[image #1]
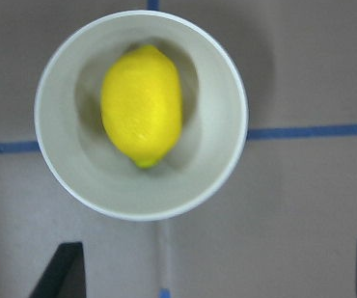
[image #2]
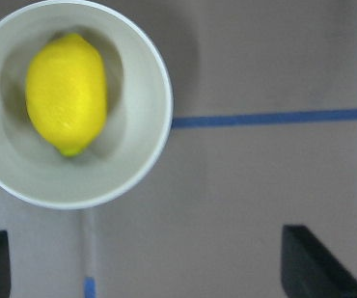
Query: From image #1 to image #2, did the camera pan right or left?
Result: right
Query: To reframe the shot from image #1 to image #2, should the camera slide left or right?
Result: right
